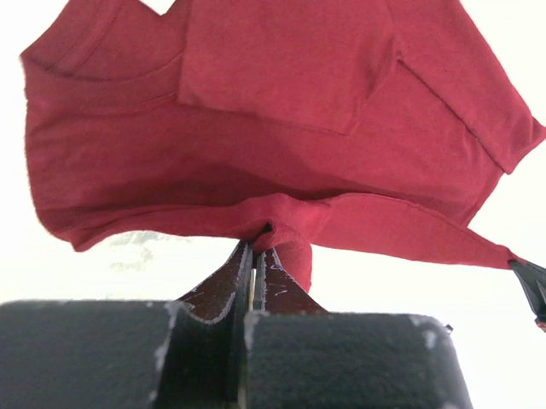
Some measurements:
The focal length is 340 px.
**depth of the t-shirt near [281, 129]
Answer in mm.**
It's about 314 millimeters away.

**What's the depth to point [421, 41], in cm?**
Somewhere near 34.1 centimeters.

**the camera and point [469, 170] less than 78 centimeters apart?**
yes

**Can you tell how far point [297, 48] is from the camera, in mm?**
The camera is 283 millimeters from point [297, 48].

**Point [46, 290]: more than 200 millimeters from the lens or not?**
yes

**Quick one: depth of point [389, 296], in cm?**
Close to 57.0 centimeters.

